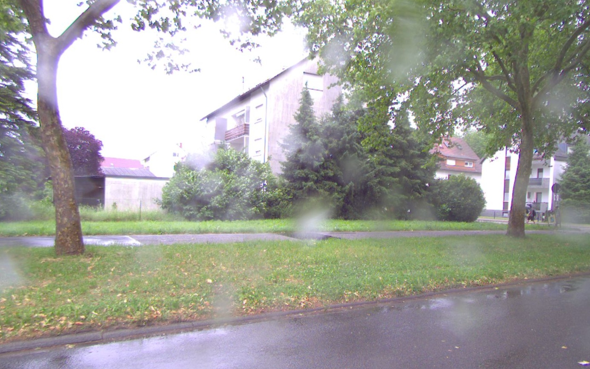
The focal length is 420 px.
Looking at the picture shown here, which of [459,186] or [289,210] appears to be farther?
[459,186]

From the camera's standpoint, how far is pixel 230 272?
7.16 metres

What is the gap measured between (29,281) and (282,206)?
23.3 metres

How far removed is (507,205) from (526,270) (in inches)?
302

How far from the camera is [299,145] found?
30.0 metres

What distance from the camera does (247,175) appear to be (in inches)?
1037

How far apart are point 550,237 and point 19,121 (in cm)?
2288

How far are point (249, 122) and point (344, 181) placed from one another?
1099cm

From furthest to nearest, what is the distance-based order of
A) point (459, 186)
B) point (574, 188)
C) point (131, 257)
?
point (574, 188), point (459, 186), point (131, 257)

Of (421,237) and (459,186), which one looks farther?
(459,186)

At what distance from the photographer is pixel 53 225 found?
309 inches

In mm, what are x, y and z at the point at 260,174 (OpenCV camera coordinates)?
(-2247, -615, 27197)

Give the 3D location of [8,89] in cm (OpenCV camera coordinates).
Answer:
(-1243, -396, 1834)

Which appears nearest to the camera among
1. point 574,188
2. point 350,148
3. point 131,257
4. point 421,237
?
point 131,257

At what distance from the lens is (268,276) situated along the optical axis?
697 centimetres

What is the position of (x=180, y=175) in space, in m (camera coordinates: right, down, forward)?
(-6.74, -0.48, 24.73)

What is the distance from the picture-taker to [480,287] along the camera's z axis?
26.3 feet

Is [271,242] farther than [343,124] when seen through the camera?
No

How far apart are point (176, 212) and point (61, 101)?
648 inches

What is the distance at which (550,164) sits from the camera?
4949 centimetres

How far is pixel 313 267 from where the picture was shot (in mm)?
7729

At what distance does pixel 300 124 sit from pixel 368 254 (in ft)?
71.0

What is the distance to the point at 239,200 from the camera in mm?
25143
